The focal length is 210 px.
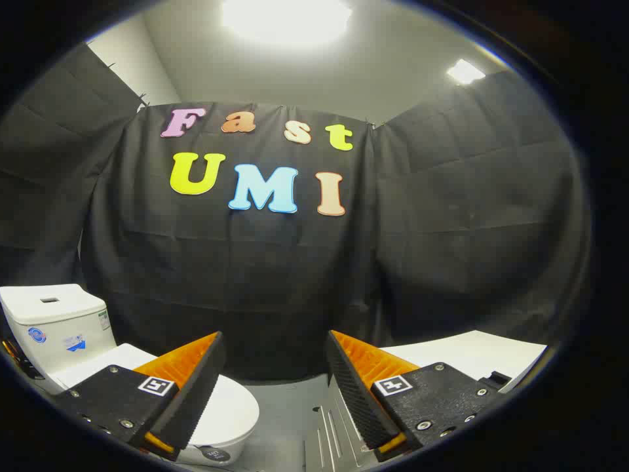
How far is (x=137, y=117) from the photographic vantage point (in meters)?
0.874

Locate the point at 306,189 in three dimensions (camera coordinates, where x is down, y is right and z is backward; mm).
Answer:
(-291, -40, -1154)

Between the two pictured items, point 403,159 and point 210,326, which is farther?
point 403,159

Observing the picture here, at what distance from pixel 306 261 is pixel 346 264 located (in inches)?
9.12

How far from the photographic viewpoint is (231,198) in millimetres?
1035

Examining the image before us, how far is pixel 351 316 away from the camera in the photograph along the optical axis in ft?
3.598

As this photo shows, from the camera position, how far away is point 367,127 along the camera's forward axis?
1401mm

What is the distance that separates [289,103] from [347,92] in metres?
0.622

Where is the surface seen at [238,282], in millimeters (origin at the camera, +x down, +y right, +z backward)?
(256, -358, -950)

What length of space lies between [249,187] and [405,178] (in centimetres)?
85.5

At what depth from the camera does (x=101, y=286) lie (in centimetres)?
66.4

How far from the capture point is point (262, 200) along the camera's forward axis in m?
1.074

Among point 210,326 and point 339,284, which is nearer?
point 210,326

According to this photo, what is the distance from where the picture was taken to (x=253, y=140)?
114.4 cm

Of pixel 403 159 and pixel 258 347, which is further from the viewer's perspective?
pixel 403 159

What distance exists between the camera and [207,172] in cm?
103.1

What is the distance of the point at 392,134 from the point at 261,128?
85.4cm
